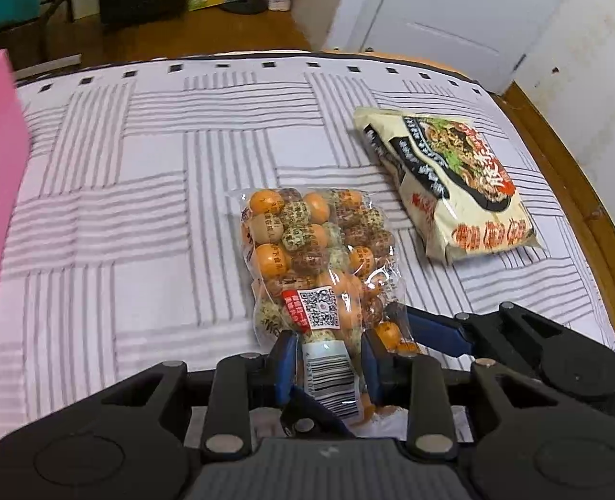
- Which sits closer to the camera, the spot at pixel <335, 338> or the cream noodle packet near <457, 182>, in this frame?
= spot at pixel <335, 338>
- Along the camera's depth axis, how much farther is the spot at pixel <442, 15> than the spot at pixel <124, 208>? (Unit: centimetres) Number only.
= 84.3
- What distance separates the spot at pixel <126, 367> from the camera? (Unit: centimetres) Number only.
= 19.8
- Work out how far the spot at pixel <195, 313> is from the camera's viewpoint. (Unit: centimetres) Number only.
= 22.6
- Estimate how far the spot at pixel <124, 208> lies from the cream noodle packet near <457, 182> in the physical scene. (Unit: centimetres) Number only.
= 27.1
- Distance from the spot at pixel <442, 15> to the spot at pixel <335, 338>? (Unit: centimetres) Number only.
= 142.9
